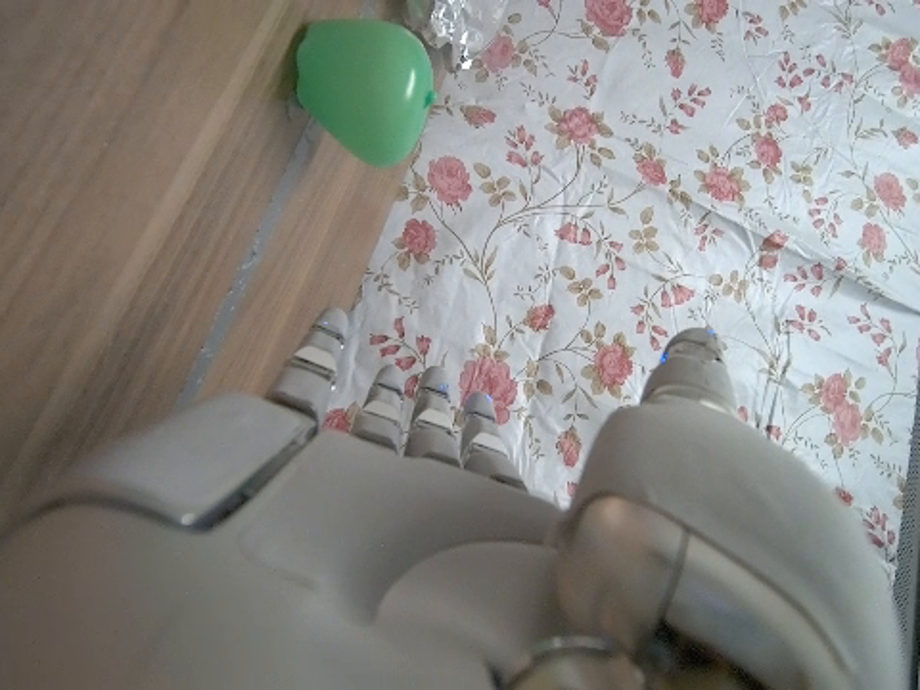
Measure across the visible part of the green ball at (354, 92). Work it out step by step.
Real size ≈ 7.7 cm
Opposite edges: (296, 92), (434, 92)
Apparent size = 434 - 296 = 138 px
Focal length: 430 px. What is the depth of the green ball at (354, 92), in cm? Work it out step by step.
Distance = focal length × real size / apparent size = 430 × 7.7 / 138 = 24.0 cm
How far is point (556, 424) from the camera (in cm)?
57.2
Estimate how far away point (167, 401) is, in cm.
22.8
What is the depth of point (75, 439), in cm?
17.6
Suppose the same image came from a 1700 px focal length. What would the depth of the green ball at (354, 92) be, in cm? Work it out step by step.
Distance = focal length × real size / apparent size = 1700 × 7.7 / 138 = 94.9 cm
